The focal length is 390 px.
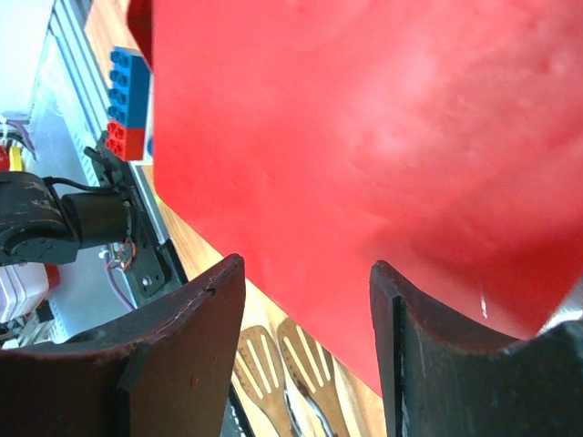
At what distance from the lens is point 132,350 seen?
68 millimetres

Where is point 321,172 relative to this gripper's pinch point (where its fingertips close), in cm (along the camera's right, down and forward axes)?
(0.8, -3.8, 3.1)

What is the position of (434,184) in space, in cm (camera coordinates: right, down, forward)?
(5.4, -1.3, 14.3)

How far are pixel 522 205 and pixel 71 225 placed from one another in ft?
1.385

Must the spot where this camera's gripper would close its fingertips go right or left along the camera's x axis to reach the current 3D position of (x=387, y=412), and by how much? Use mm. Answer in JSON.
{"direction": "right", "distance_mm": 22}

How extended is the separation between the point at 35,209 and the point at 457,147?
385 mm

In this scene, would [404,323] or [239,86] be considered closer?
[404,323]

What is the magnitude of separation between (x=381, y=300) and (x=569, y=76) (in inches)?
3.44

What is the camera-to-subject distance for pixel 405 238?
156 mm

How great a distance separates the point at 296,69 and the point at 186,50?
0.081m

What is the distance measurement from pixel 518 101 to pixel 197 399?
5.02 inches

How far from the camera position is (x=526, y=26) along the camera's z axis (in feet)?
0.368

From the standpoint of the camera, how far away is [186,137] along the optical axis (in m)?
0.244

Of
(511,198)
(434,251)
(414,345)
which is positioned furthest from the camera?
(434,251)

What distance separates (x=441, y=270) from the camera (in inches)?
5.81

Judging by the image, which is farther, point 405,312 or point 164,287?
point 164,287

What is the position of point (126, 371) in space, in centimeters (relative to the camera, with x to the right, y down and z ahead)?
(-2.6, 2.5, 6.5)

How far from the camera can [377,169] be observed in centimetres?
15.9

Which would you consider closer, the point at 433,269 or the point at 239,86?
the point at 433,269

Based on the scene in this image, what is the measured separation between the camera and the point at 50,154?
65.7 centimetres

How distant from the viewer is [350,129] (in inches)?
6.50

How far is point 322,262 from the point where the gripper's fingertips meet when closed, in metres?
0.043

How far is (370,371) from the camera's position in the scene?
18.3 cm

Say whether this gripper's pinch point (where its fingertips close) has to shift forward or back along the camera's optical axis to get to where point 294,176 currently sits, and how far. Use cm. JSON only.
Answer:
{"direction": "forward", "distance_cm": 4.3}

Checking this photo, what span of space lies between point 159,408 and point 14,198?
381 mm

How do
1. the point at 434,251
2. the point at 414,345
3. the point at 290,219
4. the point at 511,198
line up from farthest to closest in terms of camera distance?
1. the point at 290,219
2. the point at 434,251
3. the point at 511,198
4. the point at 414,345

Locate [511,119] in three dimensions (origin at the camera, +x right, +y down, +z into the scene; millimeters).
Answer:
(71, -32, 121)
